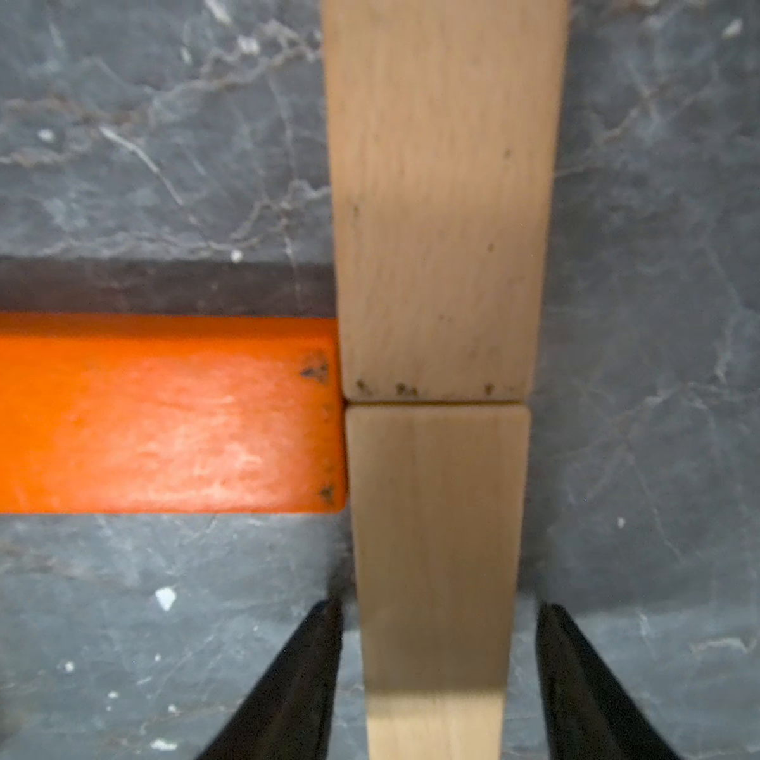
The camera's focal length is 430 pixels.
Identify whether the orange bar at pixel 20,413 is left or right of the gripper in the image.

Left.

